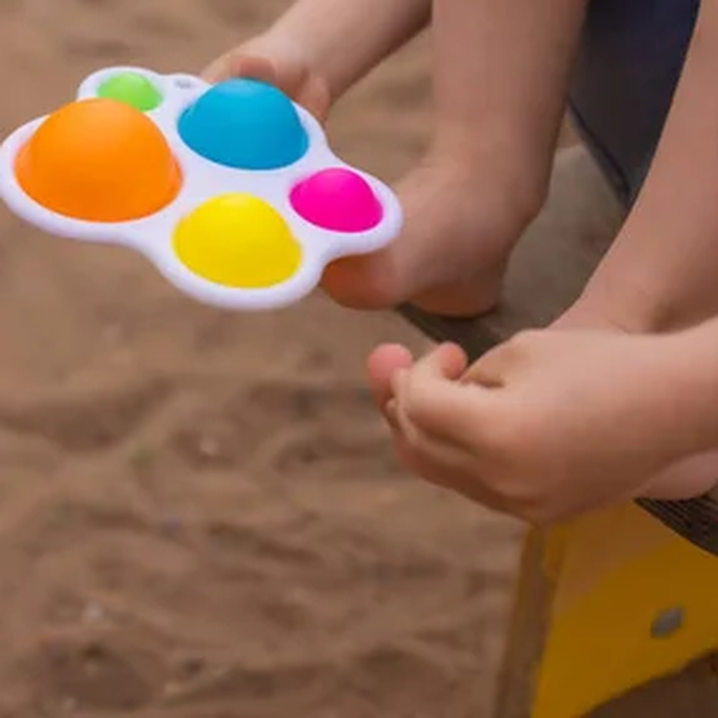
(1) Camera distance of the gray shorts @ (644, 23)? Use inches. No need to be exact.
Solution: The depth is 38 in.
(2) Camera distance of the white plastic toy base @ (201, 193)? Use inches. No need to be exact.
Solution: The depth is 36 in.
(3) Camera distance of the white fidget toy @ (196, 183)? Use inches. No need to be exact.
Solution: The depth is 36 in.
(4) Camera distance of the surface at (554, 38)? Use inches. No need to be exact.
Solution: The depth is 37 in.
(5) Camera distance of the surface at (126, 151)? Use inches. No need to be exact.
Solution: The depth is 35 in.
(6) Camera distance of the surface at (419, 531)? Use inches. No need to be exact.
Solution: The depth is 49 in.
